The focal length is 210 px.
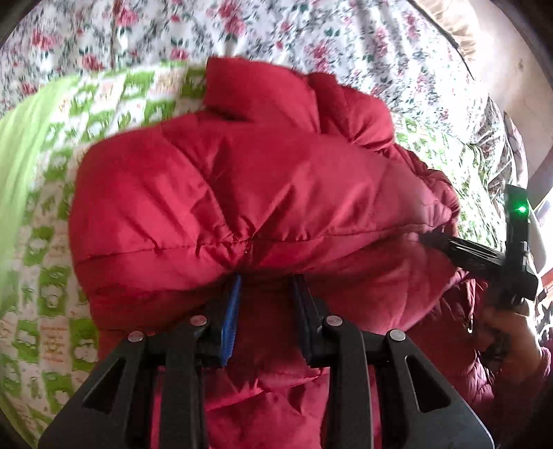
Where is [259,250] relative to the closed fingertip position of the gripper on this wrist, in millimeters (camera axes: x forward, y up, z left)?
(-15, 22, 4)

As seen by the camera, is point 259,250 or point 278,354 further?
point 259,250

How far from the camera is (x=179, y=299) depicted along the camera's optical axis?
0.101 meters

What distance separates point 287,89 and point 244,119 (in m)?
0.062

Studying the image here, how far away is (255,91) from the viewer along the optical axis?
0.182 m

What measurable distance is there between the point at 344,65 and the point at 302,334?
0.360 m

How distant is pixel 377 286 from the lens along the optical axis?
116 mm

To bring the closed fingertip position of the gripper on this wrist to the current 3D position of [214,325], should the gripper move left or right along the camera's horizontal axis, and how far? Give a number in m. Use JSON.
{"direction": "left", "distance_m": 0.021}

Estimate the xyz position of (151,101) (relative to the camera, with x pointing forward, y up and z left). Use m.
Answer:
(0.190, 0.145, 0.133)

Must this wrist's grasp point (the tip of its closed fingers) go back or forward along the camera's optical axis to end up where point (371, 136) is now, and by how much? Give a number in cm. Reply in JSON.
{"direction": "forward", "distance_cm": 9.5}

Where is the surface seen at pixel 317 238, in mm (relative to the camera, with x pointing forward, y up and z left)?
(120, -7, -30)

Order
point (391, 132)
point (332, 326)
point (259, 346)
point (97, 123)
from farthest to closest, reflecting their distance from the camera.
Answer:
point (391, 132) > point (97, 123) > point (259, 346) > point (332, 326)

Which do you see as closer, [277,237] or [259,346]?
[259,346]

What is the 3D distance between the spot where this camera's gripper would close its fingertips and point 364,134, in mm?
211

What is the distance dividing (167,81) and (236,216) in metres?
0.214

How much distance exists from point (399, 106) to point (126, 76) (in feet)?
1.571

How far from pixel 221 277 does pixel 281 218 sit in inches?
1.83

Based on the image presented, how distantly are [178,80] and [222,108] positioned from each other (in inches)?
3.46

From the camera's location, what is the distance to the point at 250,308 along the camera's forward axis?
112 millimetres

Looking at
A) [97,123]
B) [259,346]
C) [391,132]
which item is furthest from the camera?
[391,132]

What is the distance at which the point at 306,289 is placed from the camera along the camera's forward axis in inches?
4.11

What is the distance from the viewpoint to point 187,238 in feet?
0.346

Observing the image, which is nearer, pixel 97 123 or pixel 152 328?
pixel 152 328

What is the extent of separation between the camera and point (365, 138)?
224 millimetres

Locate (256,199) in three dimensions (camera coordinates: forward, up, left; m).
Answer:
(0.112, 0.014, 0.005)

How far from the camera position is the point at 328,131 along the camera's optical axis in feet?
0.704

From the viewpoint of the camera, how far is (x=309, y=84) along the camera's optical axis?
0.687 feet
